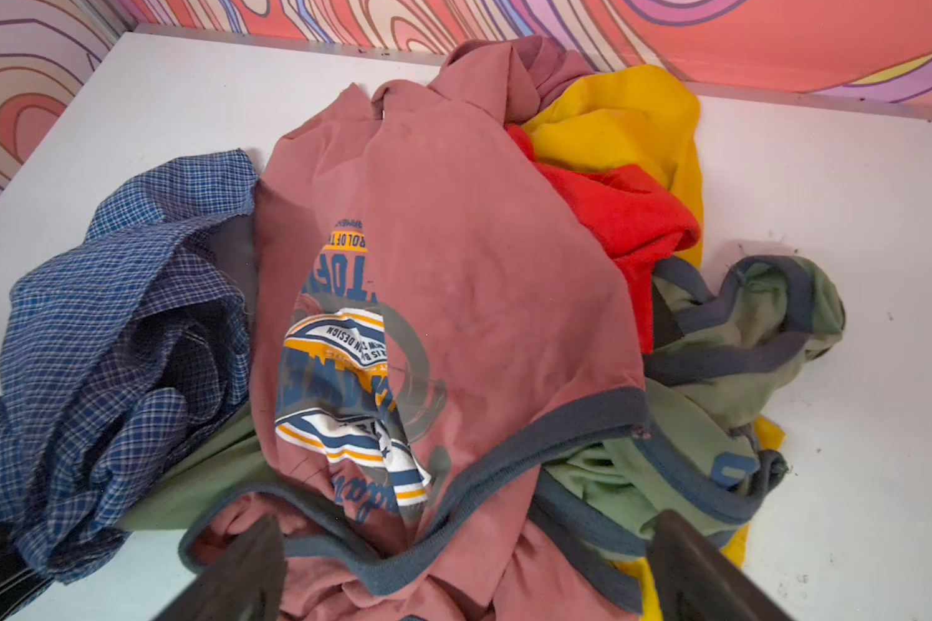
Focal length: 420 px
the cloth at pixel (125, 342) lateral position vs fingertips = 20.7 cm left
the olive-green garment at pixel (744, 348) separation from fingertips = 23.7 cm
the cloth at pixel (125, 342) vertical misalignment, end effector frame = 5.5 cm down
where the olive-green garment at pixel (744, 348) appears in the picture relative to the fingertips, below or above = above
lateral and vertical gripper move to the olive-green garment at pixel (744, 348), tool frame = 17.5 cm right, 5.4 cm down
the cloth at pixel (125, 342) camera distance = 26.2 cm
